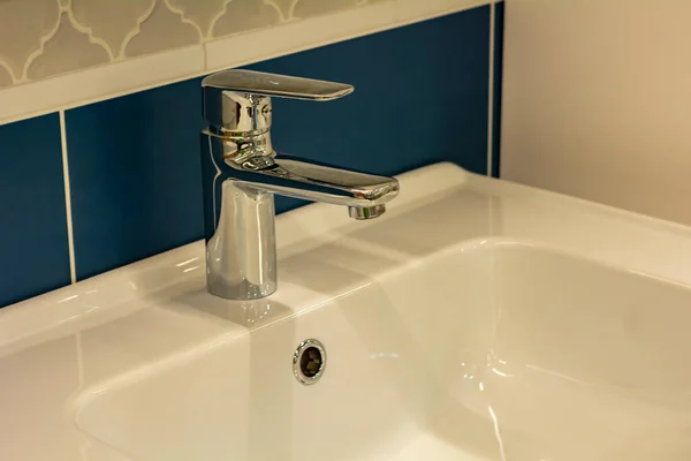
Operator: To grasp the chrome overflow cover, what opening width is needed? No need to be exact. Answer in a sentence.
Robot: A grasp on the chrome overflow cover requires a jaw opening of about 31 mm.
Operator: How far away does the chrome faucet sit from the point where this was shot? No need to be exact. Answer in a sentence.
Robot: Relative to the camera, the chrome faucet sits at a depth of 1034 mm.
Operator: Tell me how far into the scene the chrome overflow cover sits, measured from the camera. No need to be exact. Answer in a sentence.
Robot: From the viewpoint of this photo, the chrome overflow cover is 1080 mm away.
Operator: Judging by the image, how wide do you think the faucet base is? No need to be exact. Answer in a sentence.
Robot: The real-world width of the faucet base is close to 46 mm.
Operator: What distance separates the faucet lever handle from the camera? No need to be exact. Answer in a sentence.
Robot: Along the camera's viewing axis, the faucet lever handle is 1002 mm out.
